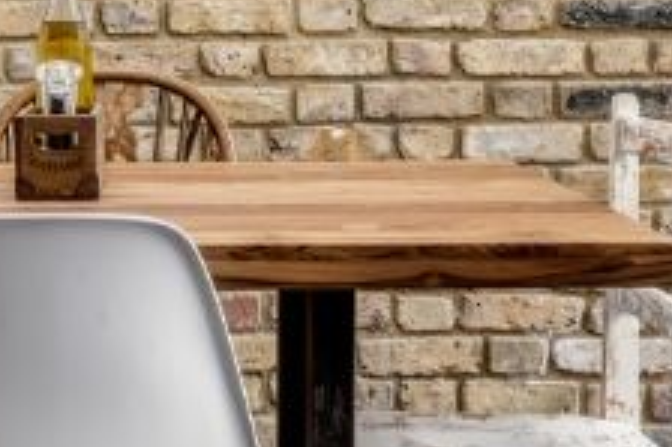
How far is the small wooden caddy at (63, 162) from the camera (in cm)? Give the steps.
Opposite edges: (57, 115), (57, 203)
True size: about 11.0 cm
Apparent size = 203 - 115 = 88 px
Focal length: about 2020 px
Distance = focal length * true size / apparent size = 2020 * 11.0 / 88 = 252.5 cm
